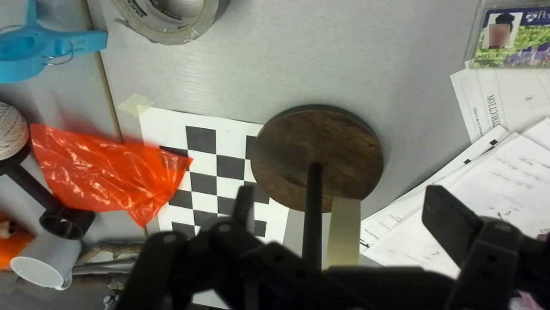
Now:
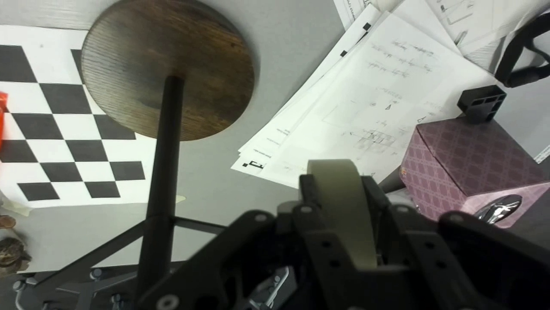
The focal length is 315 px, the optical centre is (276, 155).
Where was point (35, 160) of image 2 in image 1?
[191, 207]
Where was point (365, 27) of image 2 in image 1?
[492, 143]
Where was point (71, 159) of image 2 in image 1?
[216, 211]
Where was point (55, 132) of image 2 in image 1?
[213, 189]
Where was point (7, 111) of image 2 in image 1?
[188, 170]
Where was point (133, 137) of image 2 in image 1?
[267, 202]
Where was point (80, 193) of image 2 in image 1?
hidden
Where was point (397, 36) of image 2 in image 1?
[525, 153]
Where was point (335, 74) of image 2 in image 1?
[456, 177]
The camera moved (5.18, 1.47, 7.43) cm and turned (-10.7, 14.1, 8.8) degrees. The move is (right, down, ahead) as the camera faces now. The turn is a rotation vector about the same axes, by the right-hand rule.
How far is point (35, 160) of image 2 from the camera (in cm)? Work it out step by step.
Match in image 1: (191, 207)
Lens distortion: small
Corrected for the turn = (191, 207) rotated by (10.7, -14.1, -8.8) degrees = (108, 170)
Disparity in x = 108 - 35 = 73 px
Pixels from centre = 108 - 276 = -168 px
Depth = (focal length × move right - pixels from centre × move ahead) / disparity = (315 × 5.18 - (-168) × 7.43) / 73 = (1631.7 - (-1248.24)) / 73 = 2879.94 / 73 = 39.5 cm
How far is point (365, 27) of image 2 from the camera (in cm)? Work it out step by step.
Match in image 1: (492, 143)
Lens distortion: small
Corrected for the turn = (492, 143) rotated by (10.7, -14.1, -8.8) degrees = (390, 63)
Disparity in y = 63 - 27 = 36 px
Pixels from centre = 63 - 155 = -92 px
Depth = (focal length × move down - pixels from centre × move ahead) / disparity = (315 × 1.47 - (-92) × 7.43) / 36 = (463.05 - (-683.56)) / 36 = 1146.61 / 36 = 31.9 cm
